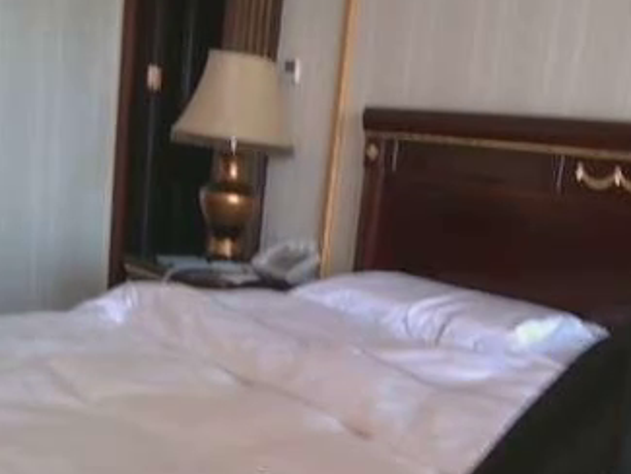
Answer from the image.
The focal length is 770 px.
distance camera the point at column 199, row 418
Answer in a sentence.
The point at column 199, row 418 sits about 3.7 feet away.

Is the point at column 148, row 55 further away from the camera than the point at column 404, row 410?
Yes

How much is the distance from the point at column 51, row 391 to the point at column 199, row 418? Tell me briefly.
roughly 0.8 feet

between the point at column 311, row 179 and the point at column 74, row 405 which is further from camera
Answer in a sentence.
The point at column 311, row 179 is the more distant one.

Which object lies further away from the lens, the point at column 51, row 391 or the point at column 41, row 49? Tell me briefly.
The point at column 41, row 49, by depth.

Work out how far the point at column 41, row 49 is from the point at column 311, row 179. Tell me briefly.
Looks like 5.2 feet.

